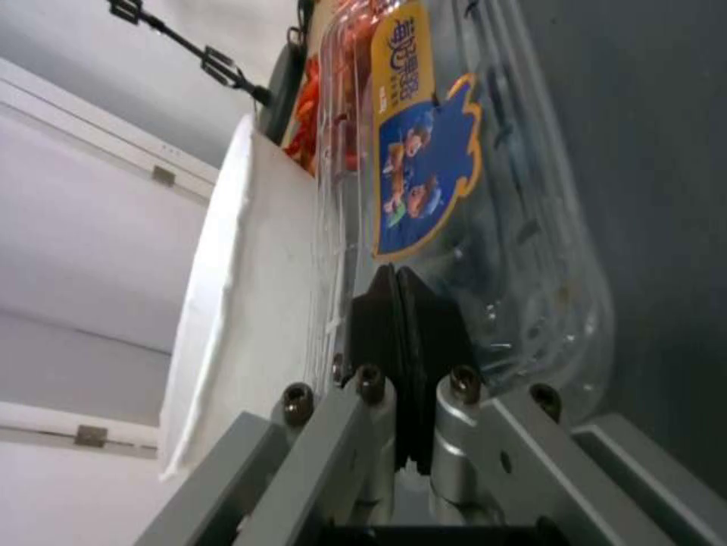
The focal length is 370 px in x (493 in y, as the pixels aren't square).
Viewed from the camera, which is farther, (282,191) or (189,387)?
(189,387)

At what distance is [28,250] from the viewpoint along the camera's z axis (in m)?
0.820

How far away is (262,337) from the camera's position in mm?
230

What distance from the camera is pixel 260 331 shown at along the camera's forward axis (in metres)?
0.229

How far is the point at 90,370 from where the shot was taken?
0.797 m

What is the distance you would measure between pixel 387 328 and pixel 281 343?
14.4cm

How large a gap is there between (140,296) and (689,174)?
1061 mm

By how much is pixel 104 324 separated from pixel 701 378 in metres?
1.138

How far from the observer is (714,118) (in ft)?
0.356

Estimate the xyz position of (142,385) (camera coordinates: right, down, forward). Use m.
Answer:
(-0.499, 0.188, 0.825)

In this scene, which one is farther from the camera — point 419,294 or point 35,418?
point 35,418

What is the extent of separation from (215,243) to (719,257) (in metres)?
0.396

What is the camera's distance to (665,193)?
0.115 metres

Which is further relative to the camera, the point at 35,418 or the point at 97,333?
the point at 97,333

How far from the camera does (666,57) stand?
0.404 ft

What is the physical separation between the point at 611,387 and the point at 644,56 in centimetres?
9.0

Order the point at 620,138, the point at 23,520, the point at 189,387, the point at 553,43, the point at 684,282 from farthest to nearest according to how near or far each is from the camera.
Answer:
1. the point at 23,520
2. the point at 189,387
3. the point at 553,43
4. the point at 620,138
5. the point at 684,282

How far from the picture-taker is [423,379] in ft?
0.313

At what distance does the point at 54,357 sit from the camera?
2.605ft

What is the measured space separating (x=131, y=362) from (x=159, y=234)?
0.894 ft

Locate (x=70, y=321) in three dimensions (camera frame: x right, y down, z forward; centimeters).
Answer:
(-73.5, 8.7, 91.4)

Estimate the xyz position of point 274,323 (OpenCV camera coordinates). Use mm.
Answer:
(-57, 23, 235)

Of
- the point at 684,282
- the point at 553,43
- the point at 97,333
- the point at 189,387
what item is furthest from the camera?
the point at 97,333
